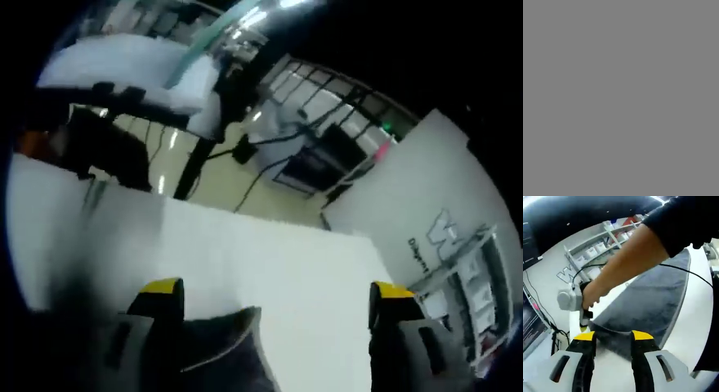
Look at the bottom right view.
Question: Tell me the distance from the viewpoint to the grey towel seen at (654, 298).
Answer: ~29.1 centimetres

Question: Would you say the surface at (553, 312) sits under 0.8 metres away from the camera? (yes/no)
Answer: no

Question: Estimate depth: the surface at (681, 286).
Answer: ~24.9 centimetres

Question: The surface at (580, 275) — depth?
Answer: ~248.2 centimetres

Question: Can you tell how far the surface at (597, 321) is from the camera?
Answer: ~37.7 centimetres

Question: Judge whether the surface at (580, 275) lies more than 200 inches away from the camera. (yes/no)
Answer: no

